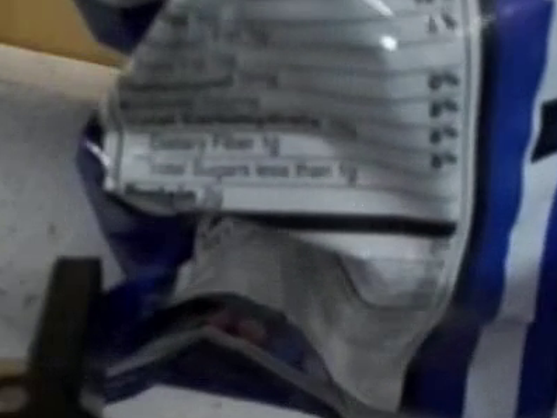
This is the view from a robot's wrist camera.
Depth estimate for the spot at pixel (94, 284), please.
0.143 m
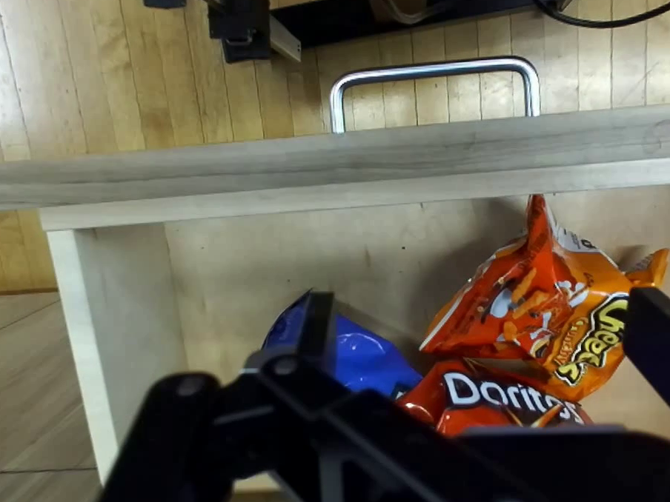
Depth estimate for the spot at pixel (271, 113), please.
1.025 m
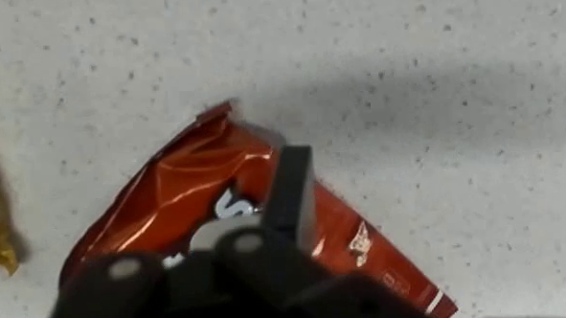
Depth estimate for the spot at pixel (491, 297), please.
0.309 m
